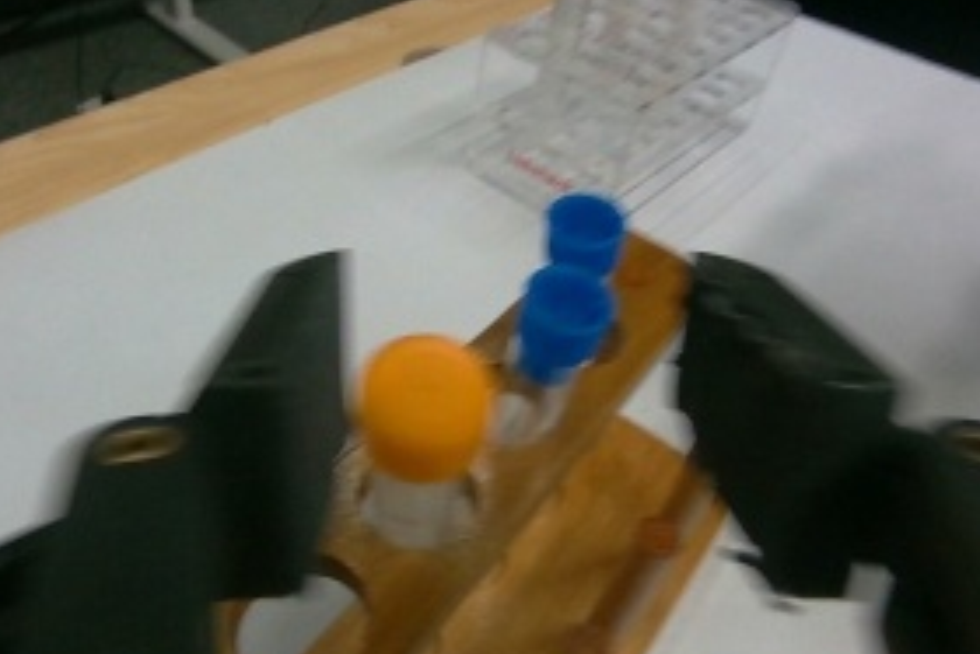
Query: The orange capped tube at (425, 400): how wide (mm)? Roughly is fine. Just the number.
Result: 17
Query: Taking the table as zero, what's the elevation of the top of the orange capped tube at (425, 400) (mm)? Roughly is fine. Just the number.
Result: 127
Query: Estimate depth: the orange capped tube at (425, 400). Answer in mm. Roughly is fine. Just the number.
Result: 109
